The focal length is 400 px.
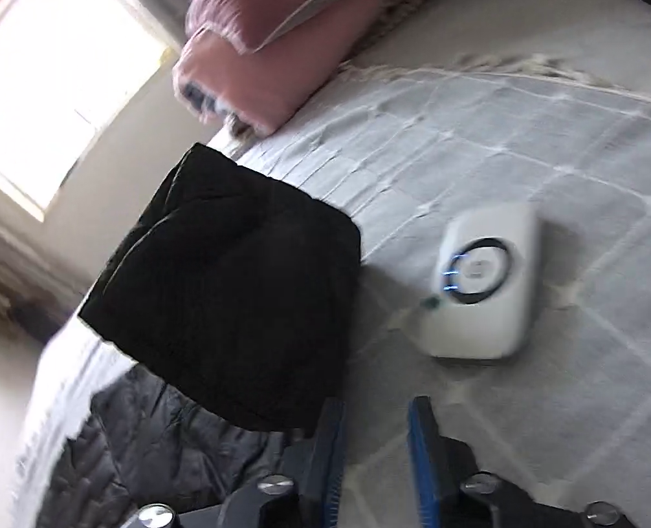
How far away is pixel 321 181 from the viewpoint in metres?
0.49

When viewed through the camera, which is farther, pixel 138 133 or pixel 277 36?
pixel 138 133

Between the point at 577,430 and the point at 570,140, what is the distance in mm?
211

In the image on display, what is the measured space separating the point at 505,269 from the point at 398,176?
19.8 centimetres

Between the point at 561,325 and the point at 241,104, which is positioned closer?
the point at 561,325

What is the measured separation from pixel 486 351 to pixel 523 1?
0.59 m

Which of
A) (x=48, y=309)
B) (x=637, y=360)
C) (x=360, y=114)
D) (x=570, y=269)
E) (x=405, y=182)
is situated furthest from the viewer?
(x=48, y=309)

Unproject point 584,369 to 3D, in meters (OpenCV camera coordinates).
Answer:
(0.115, 0.046, 0.148)

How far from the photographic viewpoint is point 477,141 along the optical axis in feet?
1.07

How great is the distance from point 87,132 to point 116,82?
1.183 feet

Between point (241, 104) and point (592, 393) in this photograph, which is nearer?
point (592, 393)

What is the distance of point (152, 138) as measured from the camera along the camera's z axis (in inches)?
87.53

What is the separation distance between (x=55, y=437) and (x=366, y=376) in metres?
0.91

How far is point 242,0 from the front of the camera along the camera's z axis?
661 mm

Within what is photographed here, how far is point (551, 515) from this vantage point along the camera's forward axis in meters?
0.06

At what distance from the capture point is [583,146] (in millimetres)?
232

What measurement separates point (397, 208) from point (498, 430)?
0.22m

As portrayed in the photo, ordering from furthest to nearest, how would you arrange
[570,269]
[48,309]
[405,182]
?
[48,309], [405,182], [570,269]

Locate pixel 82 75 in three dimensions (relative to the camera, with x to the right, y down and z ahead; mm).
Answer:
(-1572, -1225, 2014)

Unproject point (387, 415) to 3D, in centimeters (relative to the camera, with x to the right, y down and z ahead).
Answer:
(3.3, 8.2, 20.5)

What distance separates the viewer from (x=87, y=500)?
37.4 centimetres

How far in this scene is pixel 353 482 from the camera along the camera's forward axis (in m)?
0.19

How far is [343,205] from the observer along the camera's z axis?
0.41 m
